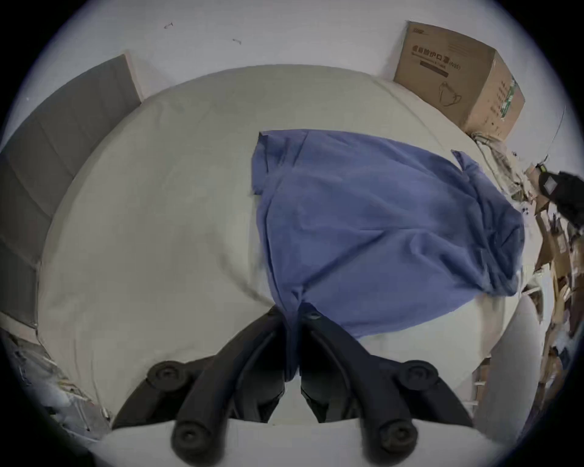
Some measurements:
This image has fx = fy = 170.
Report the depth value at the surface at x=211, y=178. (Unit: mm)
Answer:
approx. 172 mm
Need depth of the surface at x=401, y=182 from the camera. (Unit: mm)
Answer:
approx. 176 mm
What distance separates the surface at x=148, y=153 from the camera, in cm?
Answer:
approx. 20.5 cm
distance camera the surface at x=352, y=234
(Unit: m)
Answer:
approx. 0.151 m
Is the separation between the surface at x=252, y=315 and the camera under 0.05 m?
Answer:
nope
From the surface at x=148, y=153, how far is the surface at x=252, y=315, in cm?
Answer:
approx. 30.2 cm
